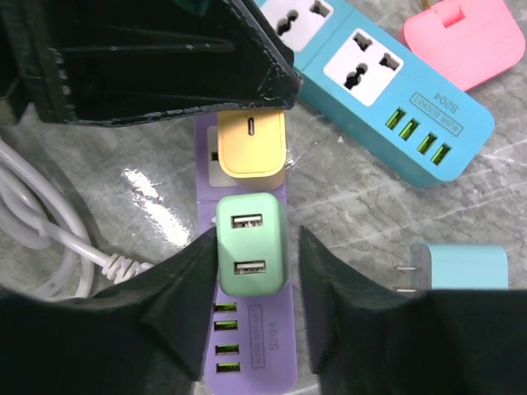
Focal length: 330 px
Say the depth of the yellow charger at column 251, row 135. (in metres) 0.134 m.
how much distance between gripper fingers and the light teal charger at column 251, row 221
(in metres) 0.020 m.
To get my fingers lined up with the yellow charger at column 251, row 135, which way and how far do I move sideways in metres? Left: 0.002 m.
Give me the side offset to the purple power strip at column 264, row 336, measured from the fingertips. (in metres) Right: 0.003 m.
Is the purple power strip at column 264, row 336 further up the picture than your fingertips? No.
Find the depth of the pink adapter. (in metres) 0.194 m.
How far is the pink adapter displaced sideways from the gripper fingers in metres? Right: 0.126 m.
